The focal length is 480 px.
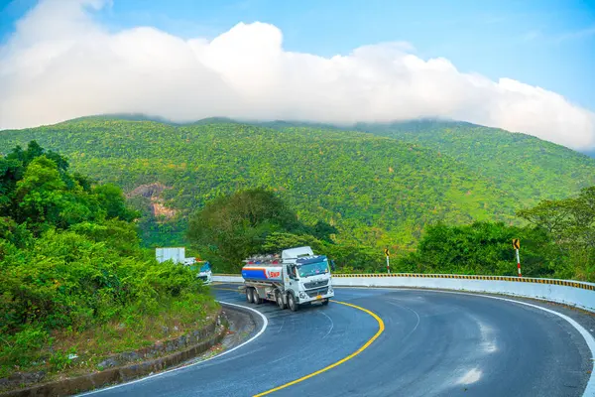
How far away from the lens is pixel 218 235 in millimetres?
64250

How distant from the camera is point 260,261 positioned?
27.5 metres

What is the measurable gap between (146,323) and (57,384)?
385cm

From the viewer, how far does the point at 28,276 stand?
13.0 m

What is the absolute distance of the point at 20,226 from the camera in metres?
18.1

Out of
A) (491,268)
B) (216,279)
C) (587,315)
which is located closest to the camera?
(587,315)

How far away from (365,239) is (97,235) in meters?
59.3

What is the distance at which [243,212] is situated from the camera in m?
67.6

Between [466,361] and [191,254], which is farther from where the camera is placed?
[191,254]

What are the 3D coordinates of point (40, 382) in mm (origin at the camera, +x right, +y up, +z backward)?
(-5412, -3868, -10125)

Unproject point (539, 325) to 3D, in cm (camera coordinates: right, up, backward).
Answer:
(672, -351, -1335)

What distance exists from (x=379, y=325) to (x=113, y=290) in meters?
8.54

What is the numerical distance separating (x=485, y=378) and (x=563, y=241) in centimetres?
4266

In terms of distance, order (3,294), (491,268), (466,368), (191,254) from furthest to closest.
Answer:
1. (191,254)
2. (491,268)
3. (3,294)
4. (466,368)

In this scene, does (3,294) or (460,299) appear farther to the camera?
(460,299)

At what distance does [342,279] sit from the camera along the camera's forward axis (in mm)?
37031

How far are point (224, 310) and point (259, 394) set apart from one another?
17.9 meters

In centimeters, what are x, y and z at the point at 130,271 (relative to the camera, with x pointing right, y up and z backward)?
(-587, -256, -1692)

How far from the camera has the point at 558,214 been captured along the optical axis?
4825 cm

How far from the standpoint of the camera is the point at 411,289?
1133 inches

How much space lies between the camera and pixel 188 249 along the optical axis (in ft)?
241

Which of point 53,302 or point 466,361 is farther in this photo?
point 53,302

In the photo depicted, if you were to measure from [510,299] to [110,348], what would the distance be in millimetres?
15936
